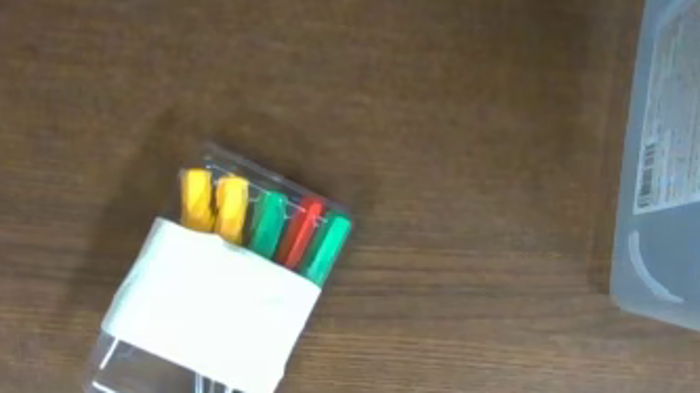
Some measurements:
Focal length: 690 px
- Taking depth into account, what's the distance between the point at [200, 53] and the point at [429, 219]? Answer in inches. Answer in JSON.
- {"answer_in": 4.8}
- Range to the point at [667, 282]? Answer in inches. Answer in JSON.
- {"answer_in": 9.7}
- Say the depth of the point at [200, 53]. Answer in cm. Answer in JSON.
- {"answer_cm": 30.0}
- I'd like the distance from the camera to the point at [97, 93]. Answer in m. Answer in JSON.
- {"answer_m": 0.294}
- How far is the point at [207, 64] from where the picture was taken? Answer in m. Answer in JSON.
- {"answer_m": 0.300}
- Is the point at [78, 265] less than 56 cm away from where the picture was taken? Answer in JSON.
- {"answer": true}
